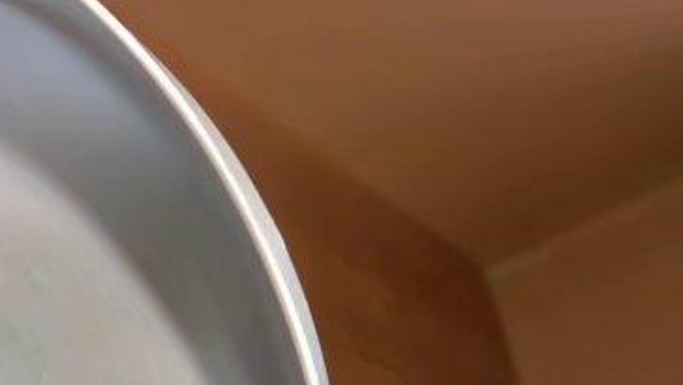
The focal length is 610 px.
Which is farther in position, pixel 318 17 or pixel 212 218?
pixel 318 17

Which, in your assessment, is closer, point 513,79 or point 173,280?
point 173,280

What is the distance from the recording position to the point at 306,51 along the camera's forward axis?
1.884ft

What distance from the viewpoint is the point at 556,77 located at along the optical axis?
0.648m

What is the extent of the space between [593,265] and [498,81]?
1.100ft

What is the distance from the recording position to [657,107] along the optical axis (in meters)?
0.710

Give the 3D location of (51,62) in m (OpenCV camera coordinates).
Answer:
(-0.051, -0.023, 0.108)

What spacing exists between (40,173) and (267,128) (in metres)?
0.525

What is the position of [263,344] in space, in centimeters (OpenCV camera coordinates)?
(-1.3, 2.5, 10.0)

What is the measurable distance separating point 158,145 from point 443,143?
62.3 cm

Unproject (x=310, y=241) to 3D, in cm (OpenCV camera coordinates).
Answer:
(-3.0, 4.8, 59.5)

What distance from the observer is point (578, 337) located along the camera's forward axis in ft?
2.613

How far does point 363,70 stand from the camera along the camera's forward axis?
1.974ft

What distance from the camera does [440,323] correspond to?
73.5cm

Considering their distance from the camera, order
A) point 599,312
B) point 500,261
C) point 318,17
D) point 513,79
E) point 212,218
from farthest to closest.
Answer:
point 500,261
point 599,312
point 513,79
point 318,17
point 212,218

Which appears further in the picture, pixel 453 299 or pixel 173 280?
pixel 453 299

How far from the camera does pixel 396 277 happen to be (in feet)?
2.312

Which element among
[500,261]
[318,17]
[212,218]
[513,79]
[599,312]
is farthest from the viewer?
[500,261]

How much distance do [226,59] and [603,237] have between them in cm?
56.8

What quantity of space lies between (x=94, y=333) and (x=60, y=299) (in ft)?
0.033

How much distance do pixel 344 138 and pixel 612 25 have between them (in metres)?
0.291

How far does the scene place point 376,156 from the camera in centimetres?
70.6

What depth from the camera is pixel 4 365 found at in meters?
0.125
